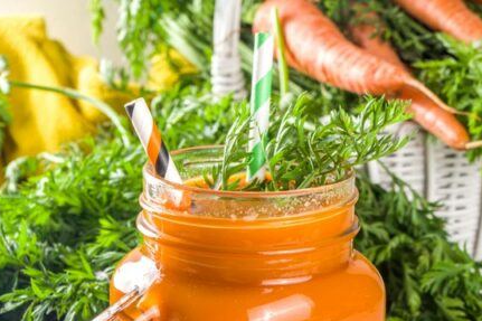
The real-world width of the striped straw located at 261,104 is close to 5 mm.
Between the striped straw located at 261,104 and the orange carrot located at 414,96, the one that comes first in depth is the striped straw.
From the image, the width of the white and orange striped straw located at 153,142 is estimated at 6 mm.
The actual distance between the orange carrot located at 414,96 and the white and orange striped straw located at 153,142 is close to 234 mm.
